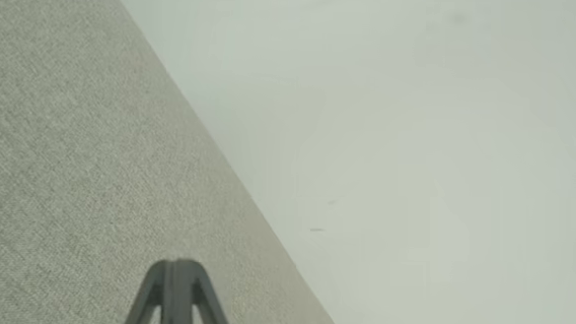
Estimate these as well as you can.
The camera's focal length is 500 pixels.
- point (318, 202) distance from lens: 0.667 m
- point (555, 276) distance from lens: 0.744 m
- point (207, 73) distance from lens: 0.575 m
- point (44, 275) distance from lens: 0.168 m
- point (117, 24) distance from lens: 0.327 m
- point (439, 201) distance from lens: 0.677 m
